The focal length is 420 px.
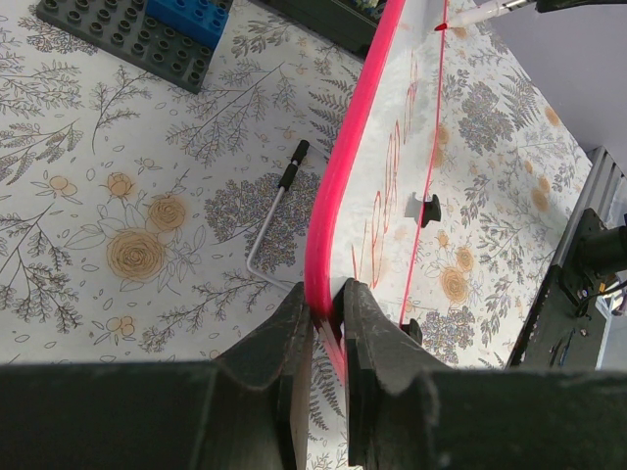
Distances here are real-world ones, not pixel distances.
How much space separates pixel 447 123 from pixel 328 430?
0.42m

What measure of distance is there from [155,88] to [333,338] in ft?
1.05

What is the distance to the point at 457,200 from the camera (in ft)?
1.70

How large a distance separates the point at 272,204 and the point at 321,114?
0.13 metres

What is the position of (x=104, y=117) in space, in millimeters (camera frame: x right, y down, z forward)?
(-162, -91, 336)

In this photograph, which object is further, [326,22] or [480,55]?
[480,55]

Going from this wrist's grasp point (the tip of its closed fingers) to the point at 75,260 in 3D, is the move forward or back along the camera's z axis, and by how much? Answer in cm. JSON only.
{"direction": "forward", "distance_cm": 14.4}

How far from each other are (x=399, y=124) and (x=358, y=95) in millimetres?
83

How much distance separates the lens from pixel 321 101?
0.46 meters

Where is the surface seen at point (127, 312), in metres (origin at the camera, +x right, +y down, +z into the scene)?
(-0.128, 0.054, 0.297)

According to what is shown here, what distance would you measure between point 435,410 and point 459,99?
637 mm

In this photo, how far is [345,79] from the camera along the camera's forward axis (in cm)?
48.9

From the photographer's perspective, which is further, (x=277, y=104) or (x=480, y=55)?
(x=480, y=55)

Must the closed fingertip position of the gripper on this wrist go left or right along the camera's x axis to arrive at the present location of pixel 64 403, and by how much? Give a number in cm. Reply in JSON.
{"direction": "left", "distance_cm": 2.6}

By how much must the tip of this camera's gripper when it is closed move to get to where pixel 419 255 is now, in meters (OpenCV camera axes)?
(0.109, 0.002, 0.304)

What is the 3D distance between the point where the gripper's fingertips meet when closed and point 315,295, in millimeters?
33

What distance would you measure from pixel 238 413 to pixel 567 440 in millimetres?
31

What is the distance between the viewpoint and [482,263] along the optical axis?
1.640 feet

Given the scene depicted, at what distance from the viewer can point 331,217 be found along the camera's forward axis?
0.11 meters

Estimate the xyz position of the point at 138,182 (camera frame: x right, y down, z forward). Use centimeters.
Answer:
(-13.4, -4.0, 33.2)

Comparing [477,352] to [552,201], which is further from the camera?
[552,201]

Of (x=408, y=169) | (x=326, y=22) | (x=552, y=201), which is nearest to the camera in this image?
(x=408, y=169)

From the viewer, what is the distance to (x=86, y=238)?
30.0 cm

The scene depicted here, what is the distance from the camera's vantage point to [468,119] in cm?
59.1

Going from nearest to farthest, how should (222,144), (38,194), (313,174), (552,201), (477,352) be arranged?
(38,194) → (222,144) → (313,174) → (477,352) → (552,201)

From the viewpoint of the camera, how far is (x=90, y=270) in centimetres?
29.5

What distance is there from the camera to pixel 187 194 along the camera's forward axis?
0.35 m
